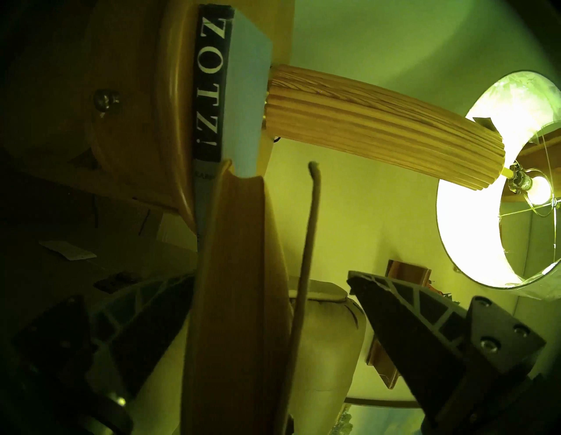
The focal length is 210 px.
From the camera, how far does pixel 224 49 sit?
0.12 metres

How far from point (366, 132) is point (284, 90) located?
0.454ft

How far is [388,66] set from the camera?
58.8 cm

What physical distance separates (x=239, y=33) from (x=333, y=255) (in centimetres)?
112.7

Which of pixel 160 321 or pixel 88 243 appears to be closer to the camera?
pixel 160 321

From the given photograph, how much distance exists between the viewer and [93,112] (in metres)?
0.16

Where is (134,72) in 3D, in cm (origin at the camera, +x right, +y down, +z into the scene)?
(-10.9, -10.9, 13.7)

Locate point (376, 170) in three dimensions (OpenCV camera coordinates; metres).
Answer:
(0.557, -0.259, 1.184)

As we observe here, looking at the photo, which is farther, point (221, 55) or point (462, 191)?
point (462, 191)

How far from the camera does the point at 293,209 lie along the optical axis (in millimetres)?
1173

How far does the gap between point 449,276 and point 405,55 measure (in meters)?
1.20

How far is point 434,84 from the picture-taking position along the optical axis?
0.58 m

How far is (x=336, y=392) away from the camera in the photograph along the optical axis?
620 mm

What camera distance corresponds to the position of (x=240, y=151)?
206 millimetres

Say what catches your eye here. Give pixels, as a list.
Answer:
- page block (236, 288)

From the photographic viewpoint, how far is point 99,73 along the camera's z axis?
0.14 metres

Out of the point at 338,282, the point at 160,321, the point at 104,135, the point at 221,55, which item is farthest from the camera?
the point at 338,282

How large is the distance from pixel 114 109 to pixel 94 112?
2.7cm
